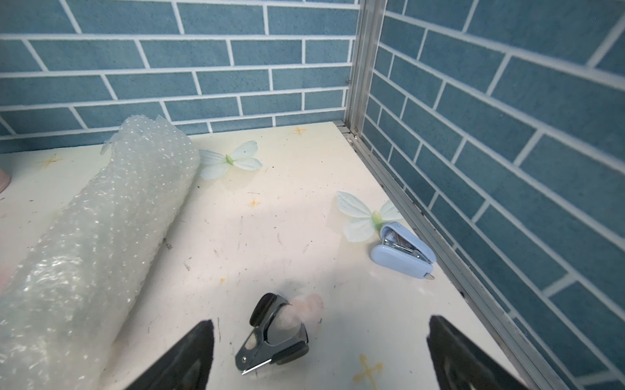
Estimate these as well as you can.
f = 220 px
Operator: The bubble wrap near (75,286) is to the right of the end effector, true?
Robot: no
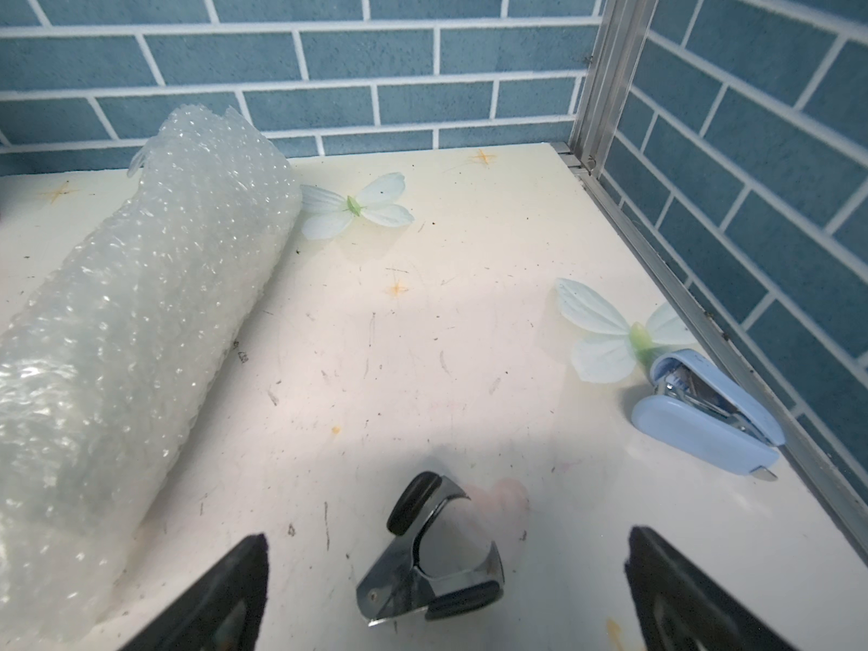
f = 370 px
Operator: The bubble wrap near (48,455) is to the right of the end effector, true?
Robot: no
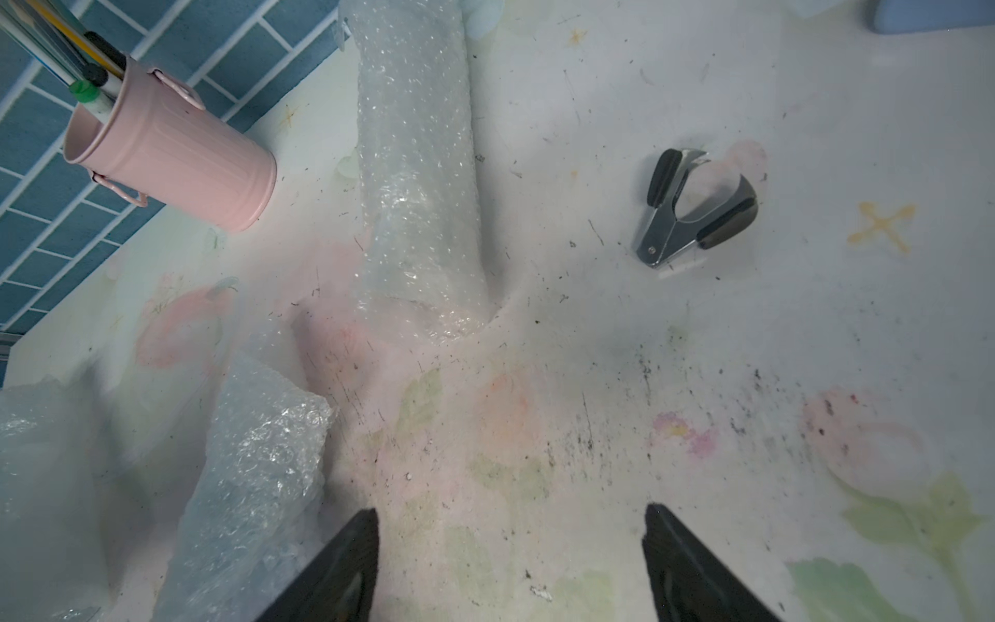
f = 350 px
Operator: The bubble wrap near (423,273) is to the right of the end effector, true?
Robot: no
